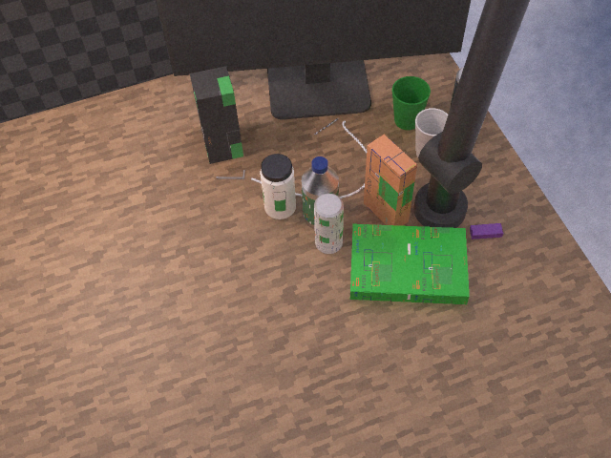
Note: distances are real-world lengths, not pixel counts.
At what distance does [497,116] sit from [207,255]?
135.2 centimetres

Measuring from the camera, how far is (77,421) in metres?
1.32

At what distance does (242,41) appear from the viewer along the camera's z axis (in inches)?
61.97

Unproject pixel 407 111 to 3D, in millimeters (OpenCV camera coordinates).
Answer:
(208, -242, 1581)

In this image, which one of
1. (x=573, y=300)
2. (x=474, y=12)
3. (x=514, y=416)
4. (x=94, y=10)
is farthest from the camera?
(x=474, y=12)

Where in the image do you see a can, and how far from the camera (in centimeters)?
(328, 223), 138.9 centimeters

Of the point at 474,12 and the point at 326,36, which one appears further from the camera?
the point at 474,12

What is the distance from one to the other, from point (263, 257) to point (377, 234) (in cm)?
22.2

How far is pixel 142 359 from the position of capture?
137.6 cm

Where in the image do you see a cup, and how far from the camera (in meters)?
(409, 94), 1.635 meters

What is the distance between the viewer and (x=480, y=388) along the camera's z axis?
4.362 ft

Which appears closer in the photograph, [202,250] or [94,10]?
[202,250]

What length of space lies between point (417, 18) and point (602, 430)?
0.86 m

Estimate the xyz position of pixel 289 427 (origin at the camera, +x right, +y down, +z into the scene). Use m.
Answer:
(-0.027, 0.336, 1.301)

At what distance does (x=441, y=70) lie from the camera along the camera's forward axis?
173.5cm

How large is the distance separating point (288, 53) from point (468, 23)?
1.32 metres

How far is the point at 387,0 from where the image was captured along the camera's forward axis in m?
1.52

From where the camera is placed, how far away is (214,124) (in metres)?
1.51

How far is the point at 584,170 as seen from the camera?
2366mm
